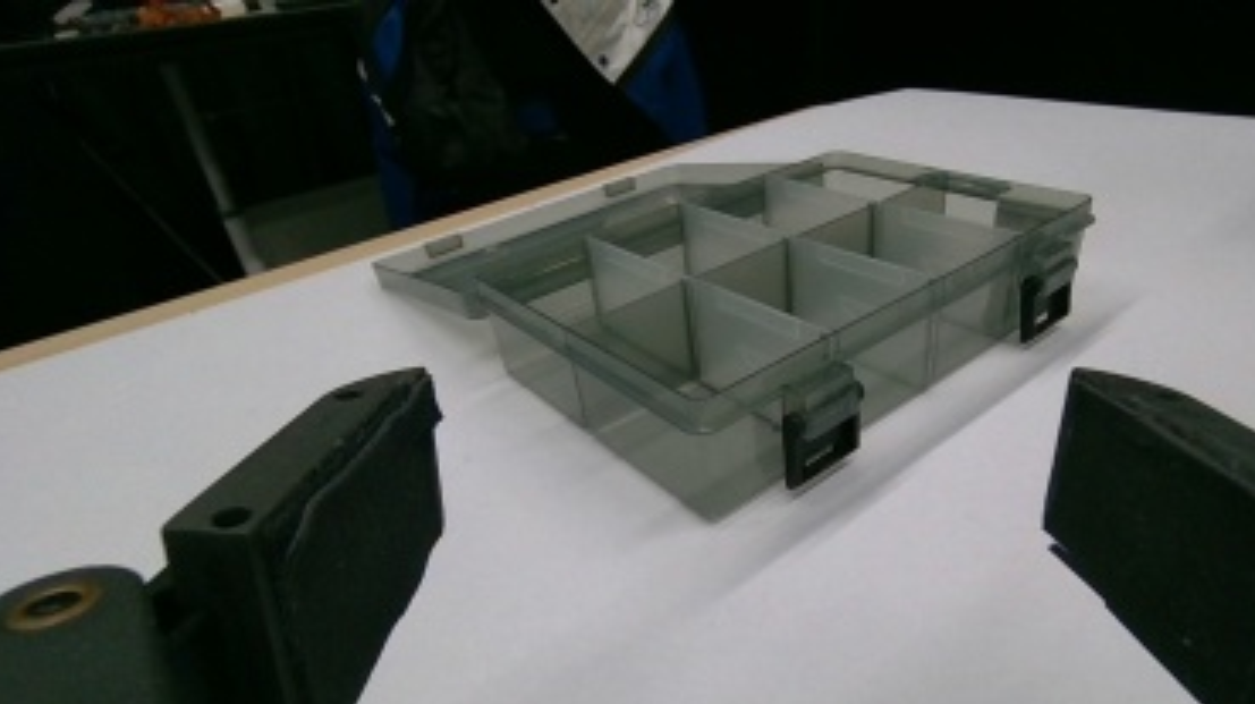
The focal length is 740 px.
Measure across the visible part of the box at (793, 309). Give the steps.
Actual size ≈ 21.2 cm
Edge pixels: (536, 392), (1090, 214)
Size in pixels = √((1090 − 536)² + (392 − 214)²) = 582 px
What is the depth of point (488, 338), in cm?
31.3
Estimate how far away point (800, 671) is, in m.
0.158
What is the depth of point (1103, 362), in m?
0.255
